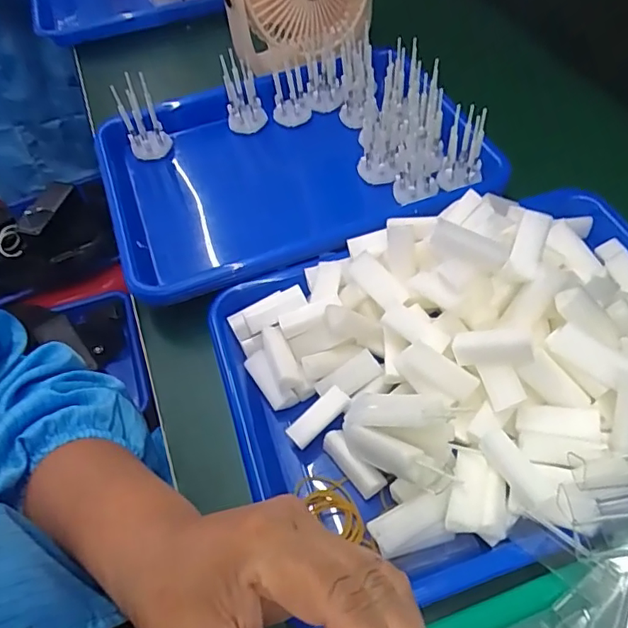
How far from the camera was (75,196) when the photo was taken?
101.0cm

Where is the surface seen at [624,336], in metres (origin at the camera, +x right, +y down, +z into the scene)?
(0.188, 0.014, 0.324)

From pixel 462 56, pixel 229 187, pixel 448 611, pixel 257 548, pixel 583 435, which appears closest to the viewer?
pixel 257 548

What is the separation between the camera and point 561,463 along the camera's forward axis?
0.309 m

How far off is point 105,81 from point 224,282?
0.461 metres

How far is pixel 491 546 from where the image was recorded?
0.981 ft

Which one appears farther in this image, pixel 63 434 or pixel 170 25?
pixel 170 25

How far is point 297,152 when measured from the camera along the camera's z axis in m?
0.574

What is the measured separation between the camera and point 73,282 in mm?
941

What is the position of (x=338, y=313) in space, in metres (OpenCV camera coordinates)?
(0.016, 0.000, 0.350)

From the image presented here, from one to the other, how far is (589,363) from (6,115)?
1.113 m

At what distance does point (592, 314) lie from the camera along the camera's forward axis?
31.2 cm

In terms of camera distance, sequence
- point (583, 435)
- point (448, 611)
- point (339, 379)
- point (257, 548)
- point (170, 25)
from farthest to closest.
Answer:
point (170, 25)
point (339, 379)
point (583, 435)
point (448, 611)
point (257, 548)

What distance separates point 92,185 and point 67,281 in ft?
0.648

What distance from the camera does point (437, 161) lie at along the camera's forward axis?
1.639ft

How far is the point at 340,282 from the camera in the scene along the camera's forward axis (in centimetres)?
40.3

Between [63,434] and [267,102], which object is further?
[267,102]

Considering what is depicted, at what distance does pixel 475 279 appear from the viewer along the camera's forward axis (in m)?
0.337

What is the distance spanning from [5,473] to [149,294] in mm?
168

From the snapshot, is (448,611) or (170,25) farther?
(170,25)

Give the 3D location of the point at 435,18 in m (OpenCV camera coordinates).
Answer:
(0.221, -0.532, 0.980)

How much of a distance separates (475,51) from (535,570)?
1.015 meters

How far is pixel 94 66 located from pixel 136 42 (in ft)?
0.203
